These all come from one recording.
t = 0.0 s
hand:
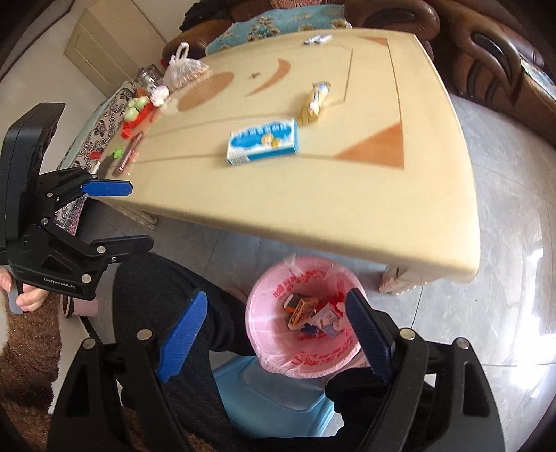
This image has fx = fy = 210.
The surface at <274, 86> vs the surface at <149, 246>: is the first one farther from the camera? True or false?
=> True.
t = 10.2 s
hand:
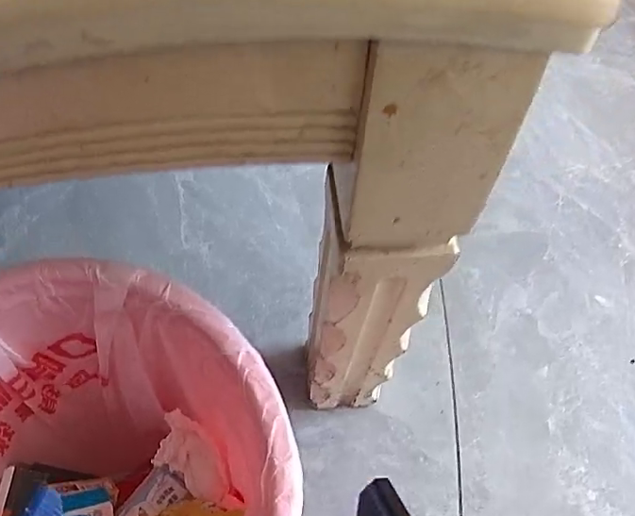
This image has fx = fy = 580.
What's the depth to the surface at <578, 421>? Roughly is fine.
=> In camera coordinates, the surface at <578, 421> has a depth of 0.57 m.
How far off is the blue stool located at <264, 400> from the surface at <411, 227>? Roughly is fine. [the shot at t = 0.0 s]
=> The surface at <411, 227> and the blue stool located at <264, 400> are 0.50 m apart.
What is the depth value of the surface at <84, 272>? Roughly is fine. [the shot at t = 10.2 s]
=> The distance between the lens and the surface at <84, 272> is 0.31 m.
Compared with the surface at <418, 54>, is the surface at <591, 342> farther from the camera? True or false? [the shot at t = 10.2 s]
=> True.
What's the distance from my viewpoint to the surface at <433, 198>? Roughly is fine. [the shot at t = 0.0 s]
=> Seen from the camera, the surface at <433, 198> lies at a depth of 0.21 m.
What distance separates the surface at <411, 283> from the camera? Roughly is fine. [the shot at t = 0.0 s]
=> From where the picture was taken, the surface at <411, 283> is about 0.35 m away.
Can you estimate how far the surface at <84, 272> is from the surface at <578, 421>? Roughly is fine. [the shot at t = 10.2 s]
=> From the surface at <578, 421> to the surface at <84, 272> it is 0.52 m.
